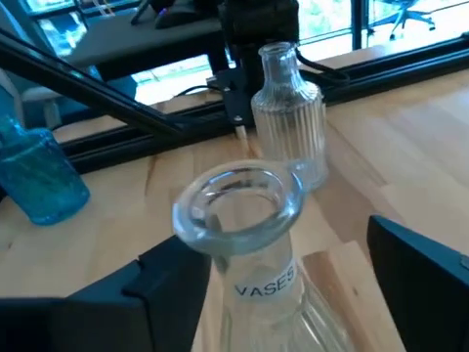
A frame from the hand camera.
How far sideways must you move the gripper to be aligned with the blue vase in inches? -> left 9.1
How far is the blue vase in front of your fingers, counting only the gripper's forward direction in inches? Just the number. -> 7.1
